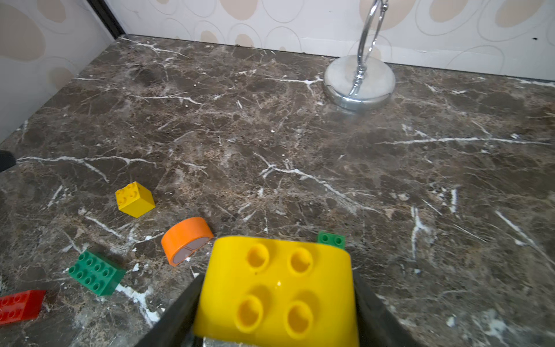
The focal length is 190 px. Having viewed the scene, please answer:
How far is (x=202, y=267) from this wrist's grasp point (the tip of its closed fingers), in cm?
21.8

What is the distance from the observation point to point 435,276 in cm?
24.9

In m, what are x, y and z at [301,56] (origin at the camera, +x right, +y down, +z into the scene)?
(0.060, -0.269, 0.482)

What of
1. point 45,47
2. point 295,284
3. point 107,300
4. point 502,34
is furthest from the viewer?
point 45,47

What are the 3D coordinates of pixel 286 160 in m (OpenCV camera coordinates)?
(0.017, -0.021, 0.346)

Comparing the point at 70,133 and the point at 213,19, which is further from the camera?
the point at 213,19

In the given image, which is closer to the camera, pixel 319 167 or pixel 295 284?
pixel 295 284

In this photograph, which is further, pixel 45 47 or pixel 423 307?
pixel 45 47

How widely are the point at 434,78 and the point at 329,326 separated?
0.527 metres

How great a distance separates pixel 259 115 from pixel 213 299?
36.1 cm

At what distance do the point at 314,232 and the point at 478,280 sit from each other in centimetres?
20.7

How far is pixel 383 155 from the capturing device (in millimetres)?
336

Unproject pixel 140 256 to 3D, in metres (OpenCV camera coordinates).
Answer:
(-0.201, 0.115, 0.285)

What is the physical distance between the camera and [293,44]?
51.3cm

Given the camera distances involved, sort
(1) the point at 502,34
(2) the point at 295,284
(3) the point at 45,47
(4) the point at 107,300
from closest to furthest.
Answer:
(2) the point at 295,284
(4) the point at 107,300
(1) the point at 502,34
(3) the point at 45,47

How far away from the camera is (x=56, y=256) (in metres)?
0.294

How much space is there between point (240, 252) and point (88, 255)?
0.329 m

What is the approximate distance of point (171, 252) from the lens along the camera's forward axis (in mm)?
252

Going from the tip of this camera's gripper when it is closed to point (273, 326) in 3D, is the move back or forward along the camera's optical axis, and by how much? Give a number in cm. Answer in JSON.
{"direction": "back", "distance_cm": 3.0}

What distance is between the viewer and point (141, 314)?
0.826 feet

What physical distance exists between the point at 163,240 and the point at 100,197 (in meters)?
0.176

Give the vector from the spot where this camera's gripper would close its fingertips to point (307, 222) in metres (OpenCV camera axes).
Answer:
(0.046, 0.019, 0.196)

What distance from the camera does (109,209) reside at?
0.324 metres

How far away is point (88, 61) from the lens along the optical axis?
580mm

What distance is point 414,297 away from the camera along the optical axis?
240 mm

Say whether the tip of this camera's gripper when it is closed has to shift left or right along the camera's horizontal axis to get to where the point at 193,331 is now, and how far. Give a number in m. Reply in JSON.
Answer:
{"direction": "left", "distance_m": 0.031}

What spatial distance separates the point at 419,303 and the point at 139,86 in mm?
654
